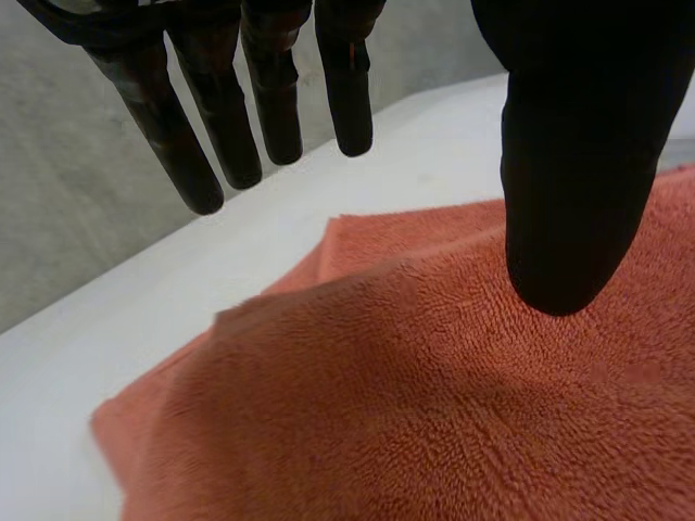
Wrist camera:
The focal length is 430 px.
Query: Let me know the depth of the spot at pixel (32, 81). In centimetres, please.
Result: Looks like 46.1 cm.
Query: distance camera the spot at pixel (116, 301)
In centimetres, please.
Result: Around 43.2 cm.
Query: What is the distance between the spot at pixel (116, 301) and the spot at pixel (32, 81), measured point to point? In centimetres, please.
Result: Just about 26.2 cm.
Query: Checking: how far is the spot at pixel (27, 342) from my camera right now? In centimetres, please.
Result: 41.7 cm, roughly.
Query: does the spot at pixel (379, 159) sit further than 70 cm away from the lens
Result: no
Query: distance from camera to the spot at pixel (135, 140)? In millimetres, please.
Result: Somewhere near 537 mm.
